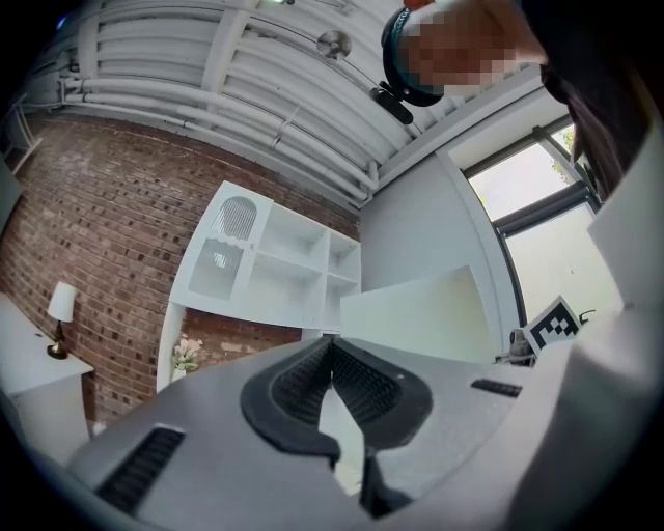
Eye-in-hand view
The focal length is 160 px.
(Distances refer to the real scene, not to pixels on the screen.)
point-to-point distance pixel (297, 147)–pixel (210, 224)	1026 mm
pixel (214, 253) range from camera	587 mm
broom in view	No
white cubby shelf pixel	(279, 266)
